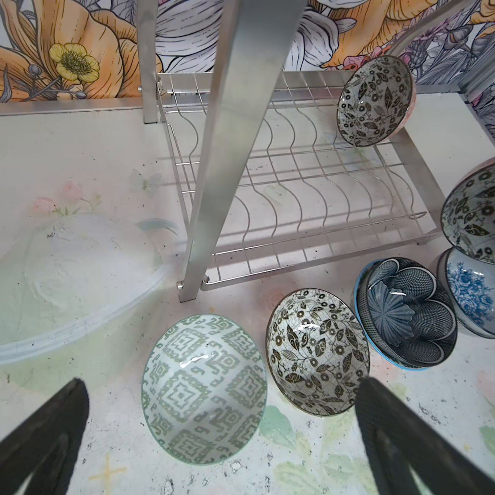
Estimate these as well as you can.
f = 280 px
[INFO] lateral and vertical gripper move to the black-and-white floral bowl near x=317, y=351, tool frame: 11.7 cm to the right, 17.9 cm down.
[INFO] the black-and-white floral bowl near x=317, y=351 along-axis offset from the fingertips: 18.2 cm.
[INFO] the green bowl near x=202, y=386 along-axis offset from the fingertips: 14.4 cm.
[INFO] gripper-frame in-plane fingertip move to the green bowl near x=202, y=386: 2.2 cm to the left, 18.5 cm down.
